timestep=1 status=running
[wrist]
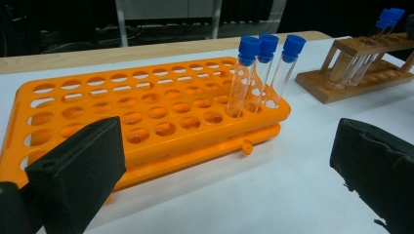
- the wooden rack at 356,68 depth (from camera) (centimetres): 31.1
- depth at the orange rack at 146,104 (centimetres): 19.8
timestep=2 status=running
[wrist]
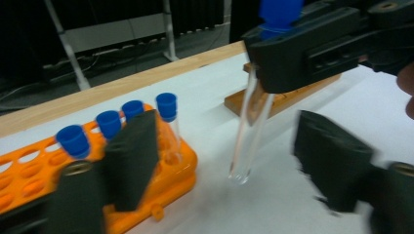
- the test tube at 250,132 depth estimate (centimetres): 12.1
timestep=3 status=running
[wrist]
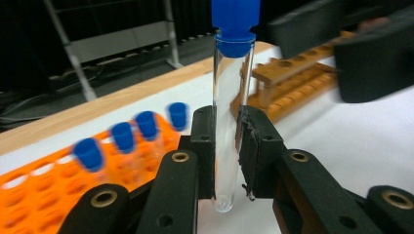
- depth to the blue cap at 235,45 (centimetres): 6.0
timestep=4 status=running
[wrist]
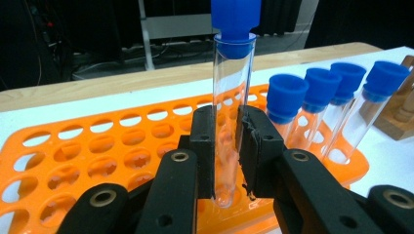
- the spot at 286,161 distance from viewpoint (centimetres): 6.8
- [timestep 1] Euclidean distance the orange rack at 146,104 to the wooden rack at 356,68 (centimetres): 30.6
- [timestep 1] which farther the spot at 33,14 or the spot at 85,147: spot at 33,14
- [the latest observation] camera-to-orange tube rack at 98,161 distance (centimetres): 14.4
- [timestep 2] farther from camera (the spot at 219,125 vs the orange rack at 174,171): spot at 219,125
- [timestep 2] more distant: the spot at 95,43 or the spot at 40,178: spot at 95,43
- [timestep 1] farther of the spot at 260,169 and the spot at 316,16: spot at 316,16
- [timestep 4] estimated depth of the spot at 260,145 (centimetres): 7.2
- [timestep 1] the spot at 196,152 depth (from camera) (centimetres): 19.4
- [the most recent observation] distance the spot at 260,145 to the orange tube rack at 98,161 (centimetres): 11.9
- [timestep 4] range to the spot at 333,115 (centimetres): 12.2
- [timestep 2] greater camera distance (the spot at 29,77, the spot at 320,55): spot at 29,77
